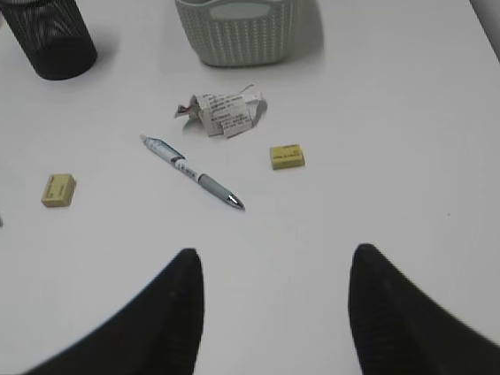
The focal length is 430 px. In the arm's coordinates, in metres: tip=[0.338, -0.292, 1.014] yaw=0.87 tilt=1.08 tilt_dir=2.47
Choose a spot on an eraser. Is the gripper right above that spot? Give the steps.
Eraser: pixel (285, 156)
Going straight down, the gripper lands: below the picture
Offset right in the picture ≈ 0.000 m
Offset up in the picture ≈ 0.238 m
Picture right, in the arm's axes = (cos(yaw), sin(yaw)) = (cos(0.87), sin(0.87)) = (0.645, 0.764)
Picture up, in the arm's axes = (-sin(yaw), cos(yaw)) = (-0.764, 0.645)
Move = offset right × picture right + offset up × picture up = 0.000 × (0.645, 0.764) + 0.238 × (-0.764, 0.645) = (-0.182, 0.154) m
Target = tip + move = (0.338, -0.292) + (-0.182, 0.154) = (0.156, -0.138) m
Distance to move = √((-0.182)² + 0.154²) = 0.238 m
Lined up (within 0.02 m)? 0.238 ≥ 0.02, so no
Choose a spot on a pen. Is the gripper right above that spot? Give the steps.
Pen: pixel (169, 154)
Going straight down, the gripper lands: below the picture
Offset right in the picture ≈ -0.119 m
Offset up in the picture ≈ 0.250 m
Picture right, in the arm's axes = (cos(yaw), sin(yaw)) = (cos(0.87), sin(0.87)) = (0.645, 0.764)
Picture up, in the arm's axes = (-sin(yaw), cos(yaw)) = (-0.764, 0.645)
Move = offset right × picture right + offset up × picture up = -0.119 × (0.645, 0.764) + 0.250 × (-0.764, 0.645) = (-0.268, 0.070) m
Target = tip + move = (0.338, -0.292) + (-0.268, 0.070) = (0.070, -0.222) m
Distance to move = √((-0.268)² + 0.070²) = 0.277 m
Lined up (within 0.02 m)? 0.277 ≥ 0.02, so no
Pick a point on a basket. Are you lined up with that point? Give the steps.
Basket: pixel (234, 28)
Going straight down, the gripper lands: below the picture
Offset right in the picture ≈ -0.051 m
Offset up in the picture ≈ 0.383 m
Picture right, in the arm's axes = (cos(yaw), sin(yaw)) = (cos(0.87), sin(0.87)) = (0.645, 0.764)
Picture up, in the arm's axes = (-sin(yaw), cos(yaw)) = (-0.764, 0.645)
Move = offset right × picture right + offset up × picture up = -0.051 × (0.645, 0.764) + 0.383 × (-0.764, 0.645) = (-0.326, 0.208) m
Target = tip + move = (0.338, -0.292) + (-0.326, 0.208) = (0.012, -0.084) m
Distance to move = √((-0.326)² + 0.208²) = 0.387 m
Lined up (within 0.02 m)? 0.387 ≥ 0.02, so no
